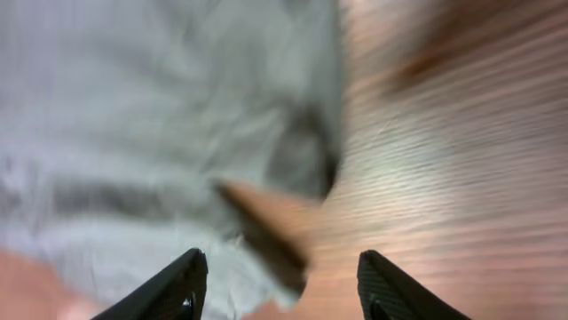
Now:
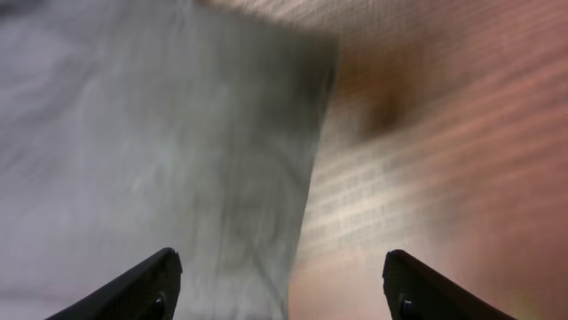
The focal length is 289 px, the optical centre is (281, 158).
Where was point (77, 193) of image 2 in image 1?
[153, 232]
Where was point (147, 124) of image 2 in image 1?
[188, 207]
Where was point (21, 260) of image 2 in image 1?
[129, 255]
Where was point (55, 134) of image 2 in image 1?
[136, 202]
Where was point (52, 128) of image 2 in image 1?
[134, 199]
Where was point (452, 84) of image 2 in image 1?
[385, 226]
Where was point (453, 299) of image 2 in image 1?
on the gripper
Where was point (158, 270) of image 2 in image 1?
on the gripper
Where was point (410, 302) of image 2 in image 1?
on the gripper
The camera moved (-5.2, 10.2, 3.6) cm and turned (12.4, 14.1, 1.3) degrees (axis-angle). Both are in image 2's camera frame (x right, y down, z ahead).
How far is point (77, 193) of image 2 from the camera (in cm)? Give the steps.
Same point in image 1: (153, 232)
Lens distortion: small
Corrected for the turn = (153, 232) rotated by (-12.4, -14.1, -1.3) degrees = (39, 329)
Shift in y = 329 - 193 = 136 px
Pixels from centre = 329 - 158 = 171 px
Depth = (focal length * move down - pixels from centre * move ahead) / shift = (289 * 10.2 - 171 * 3.6) / 136 = (2947.8 - 615.6) / 136 = 2332.2 / 136 = 17.1 cm
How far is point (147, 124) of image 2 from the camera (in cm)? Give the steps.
Same point in image 1: (188, 207)
Lens distortion: small
Corrected for the turn = (188, 207) rotated by (-12.4, -14.1, -1.3) degrees = (93, 290)
Shift in y = 290 - 124 = 166 px
Pixels from centre = 290 - 158 = 132 px
Depth = (focal length * move down - pixels from centre * move ahead) / shift = (289 * 10.2 - 132 * 3.6) / 166 = (2947.8 - 475.2) / 166 = 2472.6 / 166 = 14.9 cm
